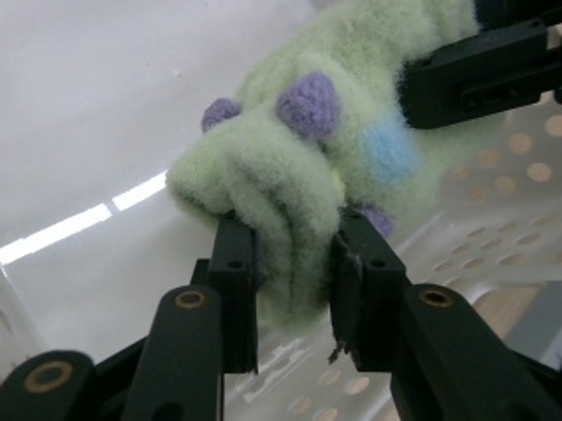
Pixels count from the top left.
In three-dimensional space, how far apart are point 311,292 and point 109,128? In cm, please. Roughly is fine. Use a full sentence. Measured in 3D, the distance from point 311,292 to point 109,128 is 11 centimetres.
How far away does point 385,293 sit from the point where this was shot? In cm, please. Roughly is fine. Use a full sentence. The photo places point 385,293 at a depth of 7 centimetres.
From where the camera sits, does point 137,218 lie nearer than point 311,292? No
